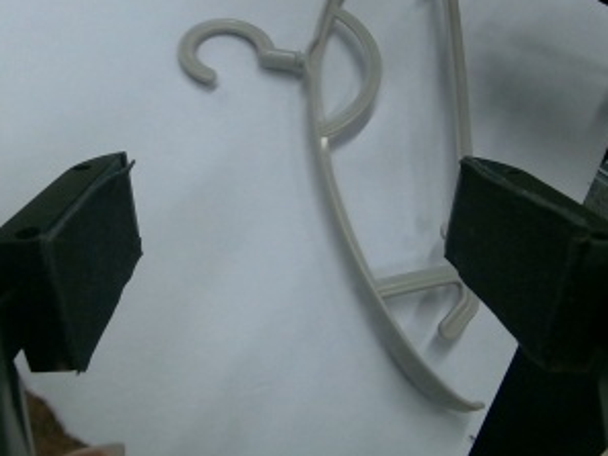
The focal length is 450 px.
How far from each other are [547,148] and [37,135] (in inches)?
13.33

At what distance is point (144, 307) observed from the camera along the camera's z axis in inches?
8.65

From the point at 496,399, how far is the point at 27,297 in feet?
0.814

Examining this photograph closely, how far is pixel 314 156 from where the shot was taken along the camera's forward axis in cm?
28.4

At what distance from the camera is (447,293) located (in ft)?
0.856

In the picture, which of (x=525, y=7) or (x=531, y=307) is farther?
(x=525, y=7)

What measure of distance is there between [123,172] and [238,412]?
151 millimetres

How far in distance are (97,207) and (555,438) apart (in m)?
0.269

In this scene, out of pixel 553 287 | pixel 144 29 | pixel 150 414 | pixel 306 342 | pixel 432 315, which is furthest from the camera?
pixel 144 29

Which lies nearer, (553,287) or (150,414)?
(553,287)

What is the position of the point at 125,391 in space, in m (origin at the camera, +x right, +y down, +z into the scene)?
(-0.084, 0.077, 0.202)

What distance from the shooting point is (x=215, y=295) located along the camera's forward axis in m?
0.231

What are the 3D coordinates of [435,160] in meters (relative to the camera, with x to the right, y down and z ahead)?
(0.086, -0.045, 0.304)

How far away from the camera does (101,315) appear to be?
8.8 centimetres

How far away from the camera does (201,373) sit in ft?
0.700

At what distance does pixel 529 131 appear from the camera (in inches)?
13.15

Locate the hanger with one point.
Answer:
(281, 58)

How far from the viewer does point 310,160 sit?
0.924ft
